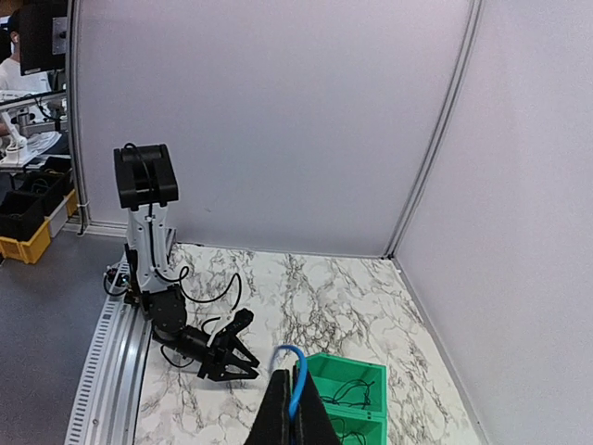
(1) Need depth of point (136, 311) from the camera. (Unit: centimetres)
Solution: 66.3 cm or so.
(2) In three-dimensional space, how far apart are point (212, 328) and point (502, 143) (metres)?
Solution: 0.799 m
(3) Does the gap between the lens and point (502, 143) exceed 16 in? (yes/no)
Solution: yes
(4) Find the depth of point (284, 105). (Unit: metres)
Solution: It's about 0.795 m away.
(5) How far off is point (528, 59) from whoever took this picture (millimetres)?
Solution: Roughly 518 mm from the viewpoint.
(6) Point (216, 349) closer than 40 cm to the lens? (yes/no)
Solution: no
